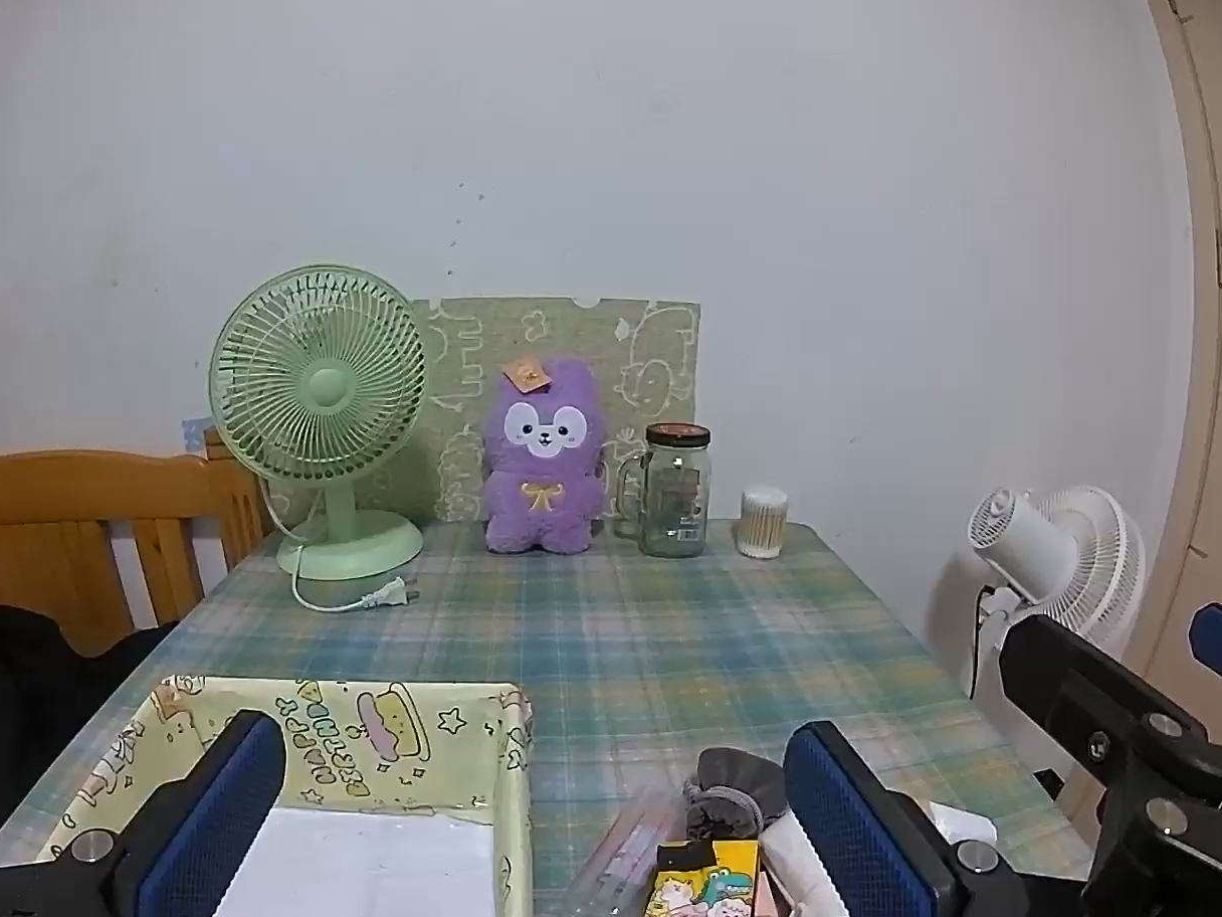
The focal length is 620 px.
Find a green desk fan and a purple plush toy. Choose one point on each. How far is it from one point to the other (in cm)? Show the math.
Green desk fan: at (321, 357), depth ≈ 52.5 cm
Purple plush toy: at (544, 439), depth ≈ 67.5 cm
Difference in the image plane ≈ 21.3 cm
Depth difference = 67.5 − 52.5 = 15.0 cm
Total distance = √(difference in the image plane² + depth difference²) = √(21.3² + 15.0²) = 26.1 cm
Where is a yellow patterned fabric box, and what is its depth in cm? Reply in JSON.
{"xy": [371, 748], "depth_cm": 30.2}
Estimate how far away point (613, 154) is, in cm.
62.9
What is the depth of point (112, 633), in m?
0.850
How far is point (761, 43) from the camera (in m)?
0.556
